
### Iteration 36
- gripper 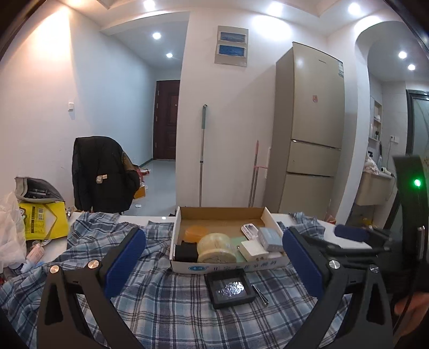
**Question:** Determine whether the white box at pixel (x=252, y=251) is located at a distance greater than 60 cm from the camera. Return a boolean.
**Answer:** False


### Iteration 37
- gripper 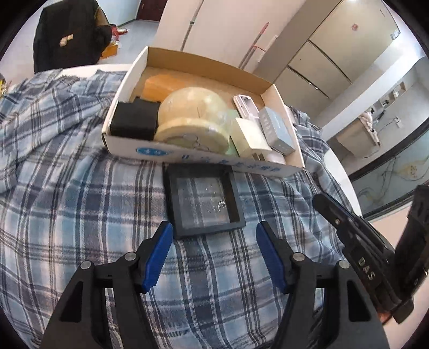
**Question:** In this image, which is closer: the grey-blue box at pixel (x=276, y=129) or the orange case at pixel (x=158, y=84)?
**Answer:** The orange case

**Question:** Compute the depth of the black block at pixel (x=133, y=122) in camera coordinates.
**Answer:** About 11.7 cm


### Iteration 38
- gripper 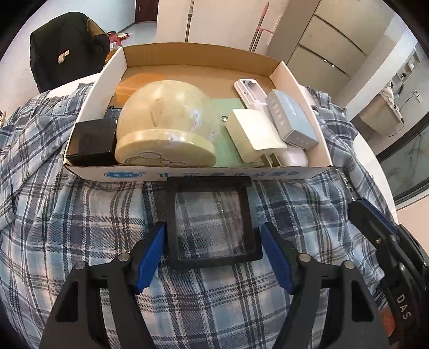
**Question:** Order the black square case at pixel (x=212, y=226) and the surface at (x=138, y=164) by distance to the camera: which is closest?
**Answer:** The surface at (x=138, y=164)

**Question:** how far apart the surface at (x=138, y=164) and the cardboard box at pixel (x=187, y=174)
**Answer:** About 3.8 cm

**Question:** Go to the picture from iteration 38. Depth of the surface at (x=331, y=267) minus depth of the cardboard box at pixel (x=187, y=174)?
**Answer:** About -5.6 cm

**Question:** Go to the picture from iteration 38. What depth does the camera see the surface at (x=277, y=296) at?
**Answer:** About 11.5 cm

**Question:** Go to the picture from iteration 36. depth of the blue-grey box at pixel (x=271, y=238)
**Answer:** About 32.7 cm

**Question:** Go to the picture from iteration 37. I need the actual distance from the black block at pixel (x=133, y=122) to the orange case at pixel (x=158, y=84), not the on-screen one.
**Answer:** About 8.1 cm

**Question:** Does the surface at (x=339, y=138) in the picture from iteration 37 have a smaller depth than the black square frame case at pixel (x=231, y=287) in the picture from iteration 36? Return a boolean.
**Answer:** False

